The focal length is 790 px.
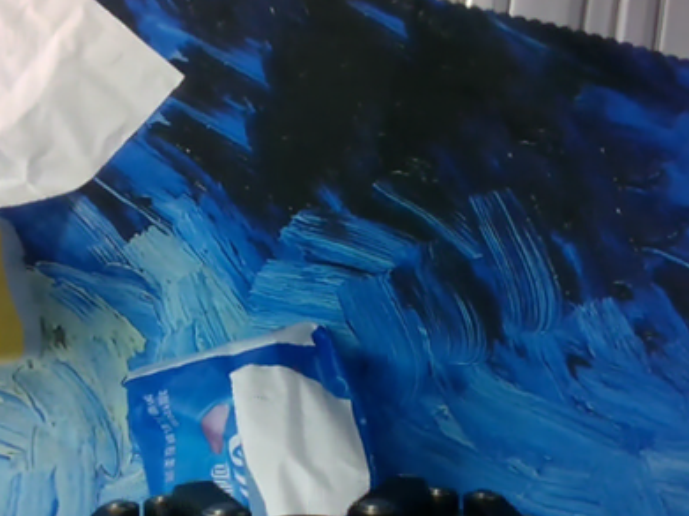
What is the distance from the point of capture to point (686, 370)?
1.312 feet

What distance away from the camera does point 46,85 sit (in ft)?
1.291

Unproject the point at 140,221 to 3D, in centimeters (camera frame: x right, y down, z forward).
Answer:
(-10.1, -1.8, 39.0)

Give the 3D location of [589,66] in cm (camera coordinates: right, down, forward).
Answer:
(12.5, -9.8, 41.6)

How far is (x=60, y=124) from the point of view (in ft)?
1.285

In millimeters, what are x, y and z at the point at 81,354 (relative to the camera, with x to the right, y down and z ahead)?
(-127, 47, 380)

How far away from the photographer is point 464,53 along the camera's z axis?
0.412m

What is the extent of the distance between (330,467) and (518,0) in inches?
10.22

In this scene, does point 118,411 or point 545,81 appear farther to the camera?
point 545,81

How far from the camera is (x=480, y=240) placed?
400 millimetres

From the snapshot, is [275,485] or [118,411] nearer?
[275,485]

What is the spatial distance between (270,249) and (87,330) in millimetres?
97

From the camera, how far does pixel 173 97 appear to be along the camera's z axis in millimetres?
399

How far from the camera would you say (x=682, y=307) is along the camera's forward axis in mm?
404

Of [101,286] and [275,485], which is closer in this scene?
[275,485]

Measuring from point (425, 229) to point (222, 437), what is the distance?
14.6cm

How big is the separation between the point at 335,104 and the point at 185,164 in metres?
0.081

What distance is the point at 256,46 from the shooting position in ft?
1.329

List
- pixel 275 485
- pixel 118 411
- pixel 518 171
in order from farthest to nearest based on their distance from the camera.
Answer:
pixel 518 171
pixel 118 411
pixel 275 485

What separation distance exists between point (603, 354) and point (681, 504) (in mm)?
80

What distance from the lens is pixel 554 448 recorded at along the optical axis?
0.390 meters

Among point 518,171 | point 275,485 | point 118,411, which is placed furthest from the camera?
point 518,171

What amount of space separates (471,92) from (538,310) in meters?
0.115
